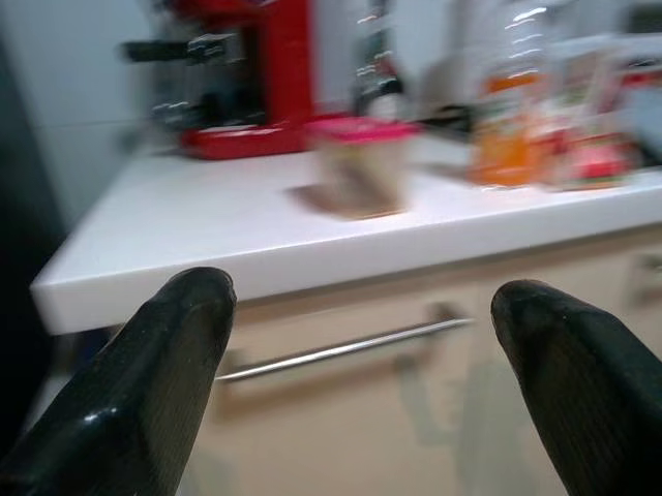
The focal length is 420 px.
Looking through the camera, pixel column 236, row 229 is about 0.313 m away.
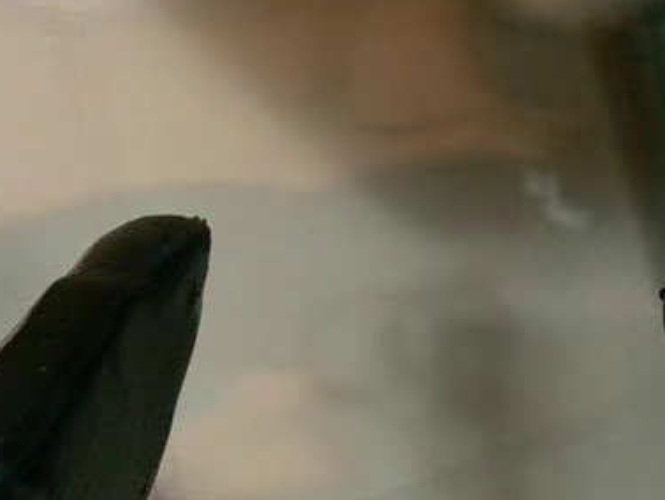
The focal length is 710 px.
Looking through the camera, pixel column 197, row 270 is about 0.096 m away.
